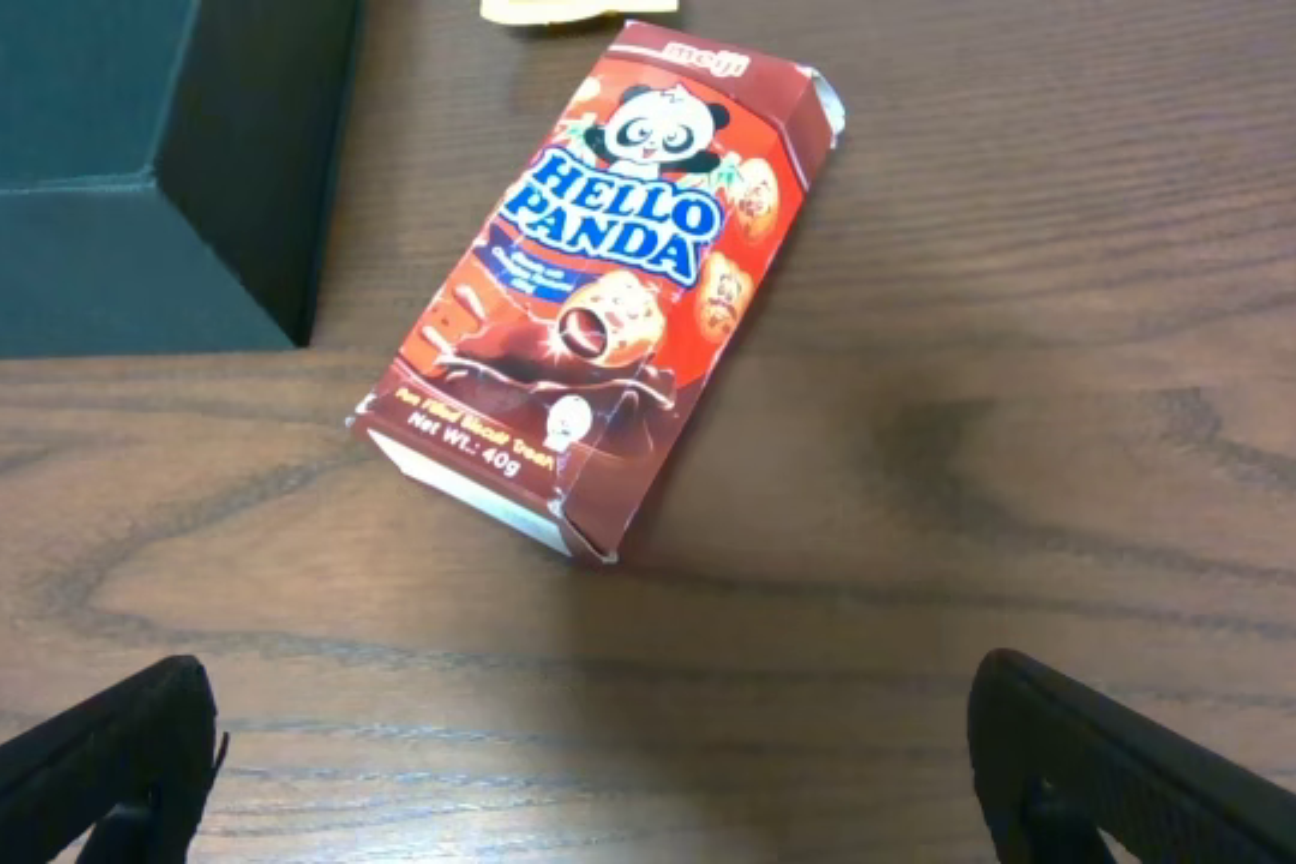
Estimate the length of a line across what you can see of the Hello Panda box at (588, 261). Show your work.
Real size ≈ 6.9 cm
Endpoints: (494, 211), (731, 337)
Size in pixels = √((731 − 494)² + (337 − 211)²) = 268 px
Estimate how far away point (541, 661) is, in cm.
19.7
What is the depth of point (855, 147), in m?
0.250
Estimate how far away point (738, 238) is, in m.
0.195
